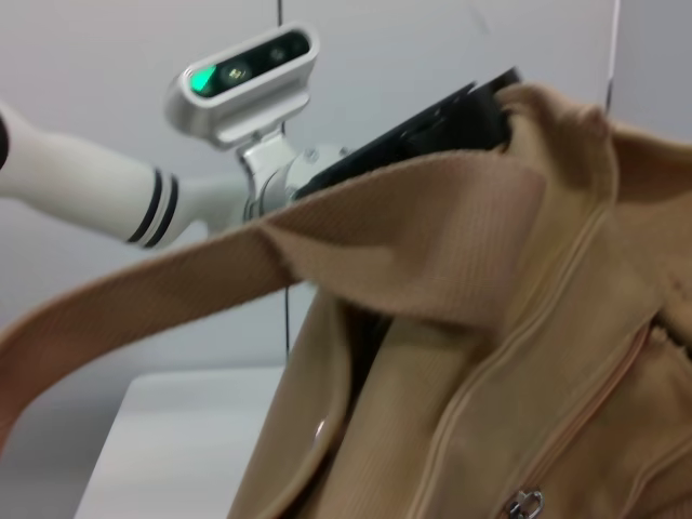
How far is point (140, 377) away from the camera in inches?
31.26

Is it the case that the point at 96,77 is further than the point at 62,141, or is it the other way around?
the point at 96,77

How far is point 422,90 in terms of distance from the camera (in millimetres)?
771

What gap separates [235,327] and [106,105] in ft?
0.963

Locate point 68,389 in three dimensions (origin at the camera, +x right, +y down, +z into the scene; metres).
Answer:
(-0.341, 0.155, 0.793)

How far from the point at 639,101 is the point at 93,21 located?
612 millimetres

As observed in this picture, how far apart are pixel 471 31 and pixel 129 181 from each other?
0.487 metres

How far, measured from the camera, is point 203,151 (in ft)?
2.495

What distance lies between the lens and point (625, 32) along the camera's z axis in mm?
764

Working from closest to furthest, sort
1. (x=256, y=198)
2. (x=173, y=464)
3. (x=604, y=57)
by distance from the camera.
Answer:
(x=256, y=198) → (x=173, y=464) → (x=604, y=57)

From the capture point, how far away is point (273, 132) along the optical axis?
1.187ft

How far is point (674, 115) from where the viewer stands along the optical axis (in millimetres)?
708

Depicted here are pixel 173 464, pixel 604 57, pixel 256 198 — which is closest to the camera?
pixel 256 198

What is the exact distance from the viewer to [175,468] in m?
0.608

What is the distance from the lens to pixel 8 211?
731 mm

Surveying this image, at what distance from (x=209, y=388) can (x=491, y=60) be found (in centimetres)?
50.8

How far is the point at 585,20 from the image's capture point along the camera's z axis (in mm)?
776

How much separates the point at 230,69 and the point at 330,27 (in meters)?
0.444

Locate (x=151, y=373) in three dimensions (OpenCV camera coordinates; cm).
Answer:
(-24.6, 13.7, 80.4)

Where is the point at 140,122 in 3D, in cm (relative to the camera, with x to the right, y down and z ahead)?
(-24.0, -15.6, 74.2)

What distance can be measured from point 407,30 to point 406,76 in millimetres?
49

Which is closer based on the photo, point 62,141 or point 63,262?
point 62,141
